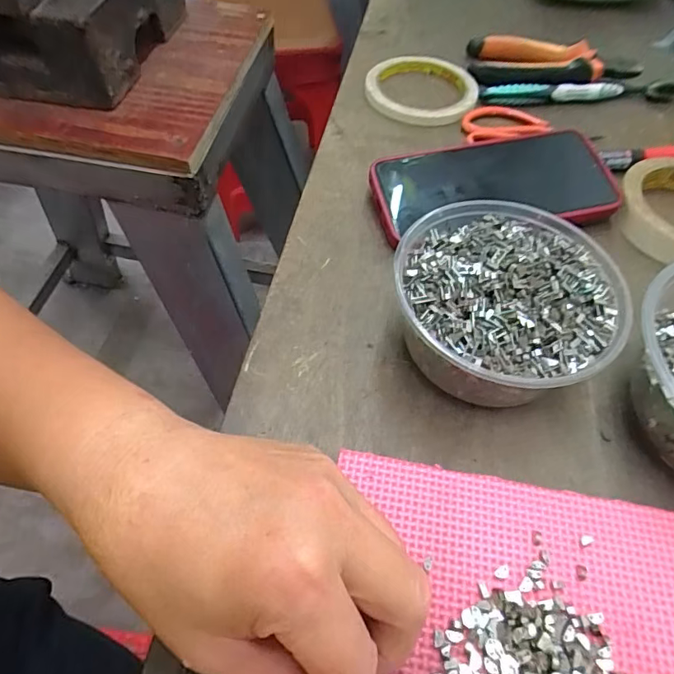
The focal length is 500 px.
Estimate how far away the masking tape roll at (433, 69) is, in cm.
45.1
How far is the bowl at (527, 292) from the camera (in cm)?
27.3
